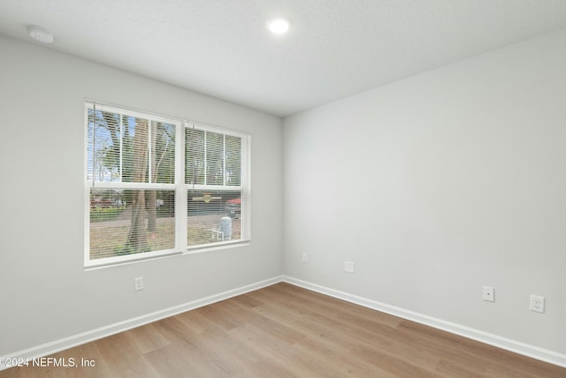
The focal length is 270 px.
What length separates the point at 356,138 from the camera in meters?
3.36

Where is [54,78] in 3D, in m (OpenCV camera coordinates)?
(-1.97, -0.96, 2.32)

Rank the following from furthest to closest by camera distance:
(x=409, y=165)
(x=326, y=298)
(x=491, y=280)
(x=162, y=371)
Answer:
(x=326, y=298), (x=409, y=165), (x=491, y=280), (x=162, y=371)

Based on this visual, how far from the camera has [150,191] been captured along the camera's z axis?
2.91 m

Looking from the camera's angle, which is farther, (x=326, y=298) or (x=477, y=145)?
(x=326, y=298)

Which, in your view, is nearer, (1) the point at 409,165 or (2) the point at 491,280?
(2) the point at 491,280

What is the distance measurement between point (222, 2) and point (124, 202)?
2053mm

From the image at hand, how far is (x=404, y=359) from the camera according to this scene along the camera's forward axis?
2151 mm

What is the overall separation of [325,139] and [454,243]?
195cm

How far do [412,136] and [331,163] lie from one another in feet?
3.46

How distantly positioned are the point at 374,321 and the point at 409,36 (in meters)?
2.69

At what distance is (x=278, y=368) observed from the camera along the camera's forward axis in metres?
2.05

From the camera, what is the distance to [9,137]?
6.95 feet

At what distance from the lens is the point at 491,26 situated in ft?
6.73

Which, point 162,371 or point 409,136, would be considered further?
point 409,136

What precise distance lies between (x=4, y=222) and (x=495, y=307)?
4.09 m

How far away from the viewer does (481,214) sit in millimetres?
2444

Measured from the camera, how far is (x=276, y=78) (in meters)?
2.90

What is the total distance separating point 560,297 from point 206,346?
2.85 m

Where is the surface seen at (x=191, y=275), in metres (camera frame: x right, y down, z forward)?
(-1.07, 1.01, 3.15)

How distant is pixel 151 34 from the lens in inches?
83.0

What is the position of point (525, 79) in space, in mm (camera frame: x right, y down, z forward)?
(2006, -903, 2243)

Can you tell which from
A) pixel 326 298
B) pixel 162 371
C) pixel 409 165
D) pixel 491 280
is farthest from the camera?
pixel 326 298
